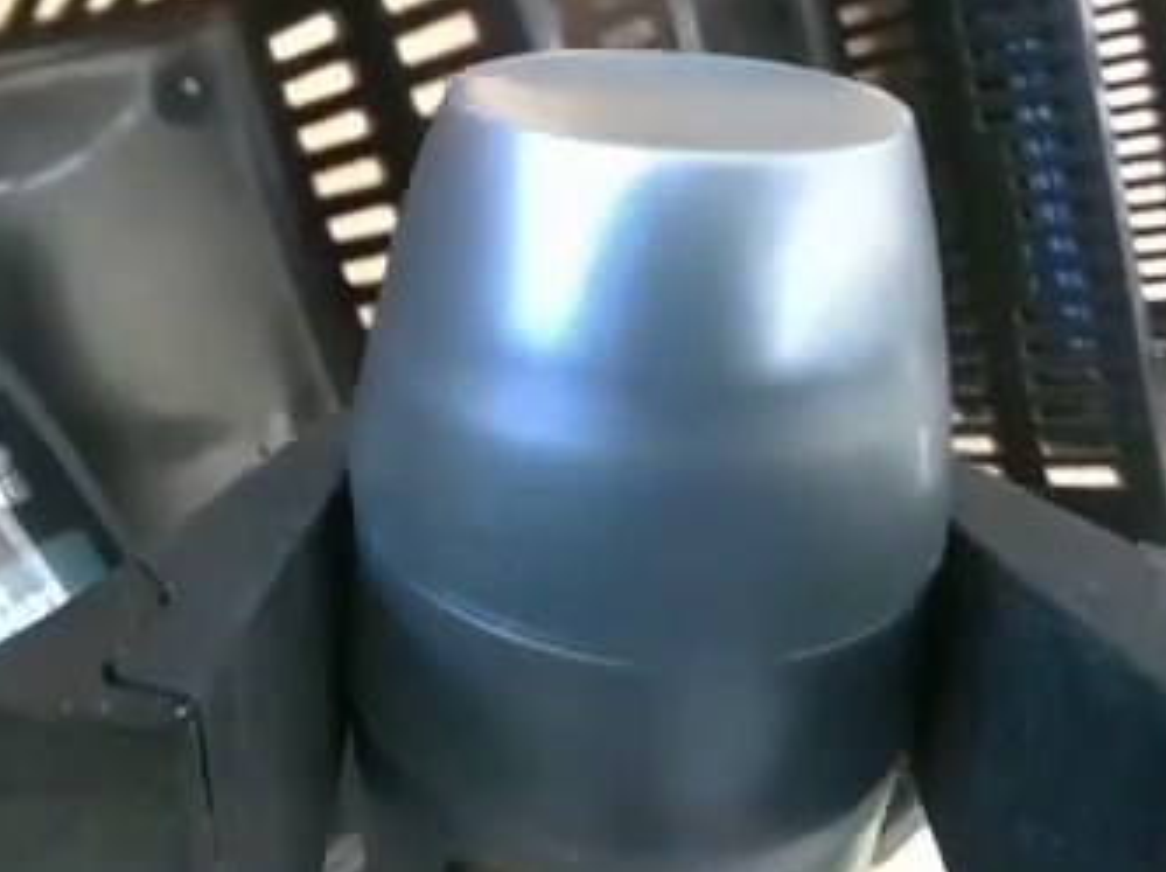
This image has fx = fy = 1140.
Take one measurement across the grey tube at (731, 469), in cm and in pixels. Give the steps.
True span: about 4.2 cm
Edges: (351, 469), (950, 469)
Span in the image = 950 - 351 = 599 px
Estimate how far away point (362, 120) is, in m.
0.155
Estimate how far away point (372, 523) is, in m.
0.079
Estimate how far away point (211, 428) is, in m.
0.160
